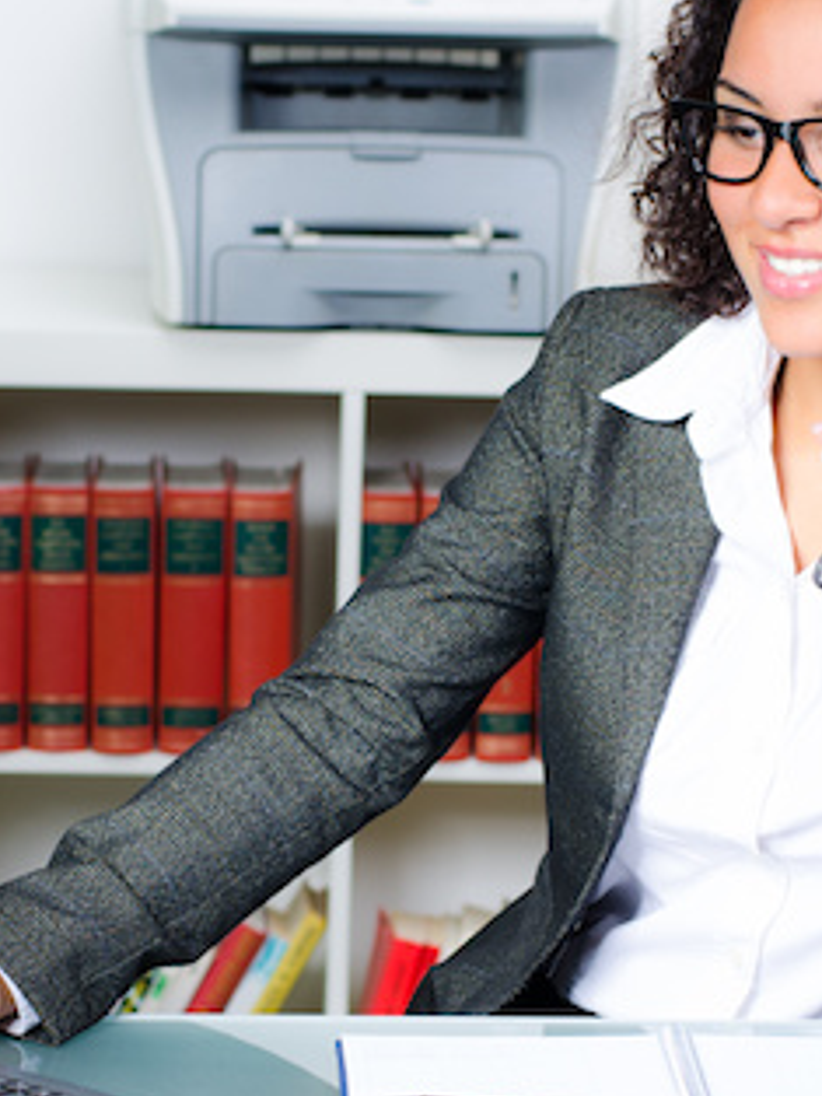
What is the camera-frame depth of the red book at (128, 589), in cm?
260.5
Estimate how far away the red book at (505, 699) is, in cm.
265.0
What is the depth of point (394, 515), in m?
2.604
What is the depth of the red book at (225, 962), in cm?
275.6
